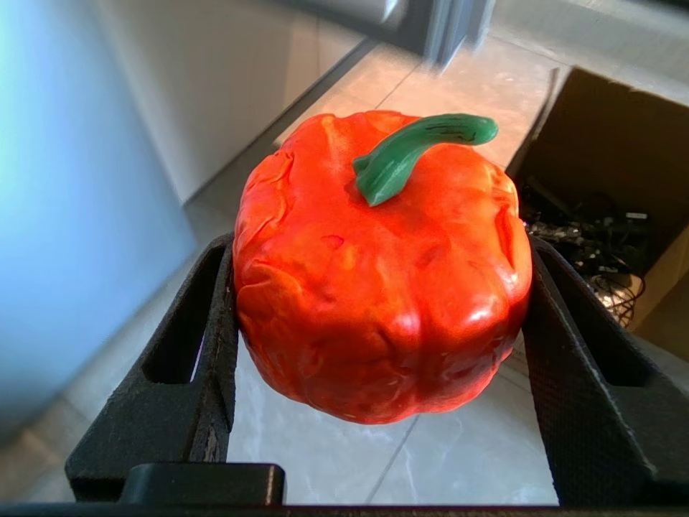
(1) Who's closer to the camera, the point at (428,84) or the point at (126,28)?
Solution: The point at (126,28).
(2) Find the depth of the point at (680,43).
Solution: 1.630 m.
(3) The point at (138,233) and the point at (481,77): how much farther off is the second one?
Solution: 0.586 m.
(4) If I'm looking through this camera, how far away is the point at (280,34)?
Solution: 1.152 m.
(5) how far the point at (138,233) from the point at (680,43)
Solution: 1.887 m.
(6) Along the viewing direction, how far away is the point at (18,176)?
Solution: 0.690 m.
